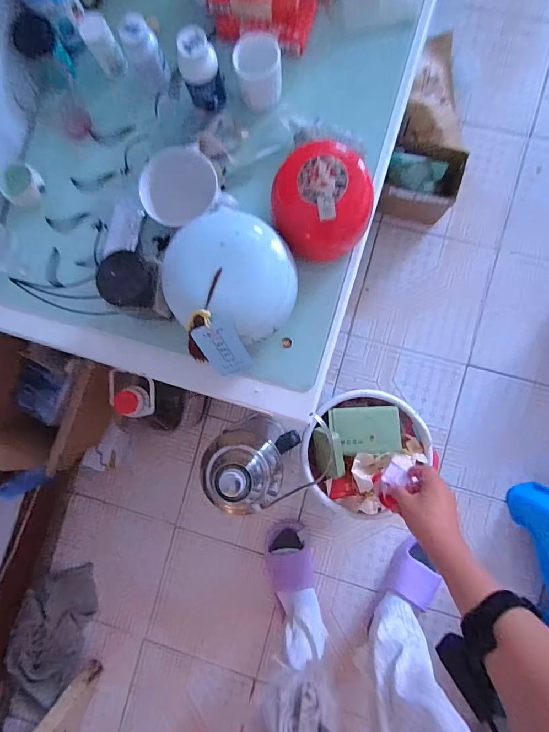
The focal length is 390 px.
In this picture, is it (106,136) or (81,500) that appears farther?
(81,500)

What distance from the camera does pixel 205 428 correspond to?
1.02 metres

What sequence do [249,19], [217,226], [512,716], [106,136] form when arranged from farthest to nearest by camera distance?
[106,136] → [249,19] → [217,226] → [512,716]

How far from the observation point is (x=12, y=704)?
1.02 metres

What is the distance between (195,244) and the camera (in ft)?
1.58

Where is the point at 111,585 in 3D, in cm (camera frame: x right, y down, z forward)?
(-41.9, 56.5, 101.0)

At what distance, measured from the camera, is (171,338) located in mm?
584

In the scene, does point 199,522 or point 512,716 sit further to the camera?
point 199,522

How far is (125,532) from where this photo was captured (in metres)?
1.02

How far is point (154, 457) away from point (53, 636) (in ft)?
1.65

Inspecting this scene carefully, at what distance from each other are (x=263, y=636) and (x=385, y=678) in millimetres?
336

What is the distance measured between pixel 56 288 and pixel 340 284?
0.44 m

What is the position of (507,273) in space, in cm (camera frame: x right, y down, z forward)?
(55.5, -22.1, 93.3)

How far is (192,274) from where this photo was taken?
1.549 feet

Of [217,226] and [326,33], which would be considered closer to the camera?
[217,226]

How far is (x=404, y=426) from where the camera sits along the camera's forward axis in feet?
2.49

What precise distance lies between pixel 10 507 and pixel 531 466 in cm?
119.4

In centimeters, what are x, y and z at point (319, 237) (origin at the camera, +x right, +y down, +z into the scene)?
(6.1, -17.5, 53.5)

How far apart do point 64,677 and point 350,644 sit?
72.1cm

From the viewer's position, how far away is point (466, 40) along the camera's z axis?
0.96m

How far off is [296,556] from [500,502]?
50.6cm

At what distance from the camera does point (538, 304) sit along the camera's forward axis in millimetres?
928

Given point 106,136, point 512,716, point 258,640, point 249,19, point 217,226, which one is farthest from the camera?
point 258,640
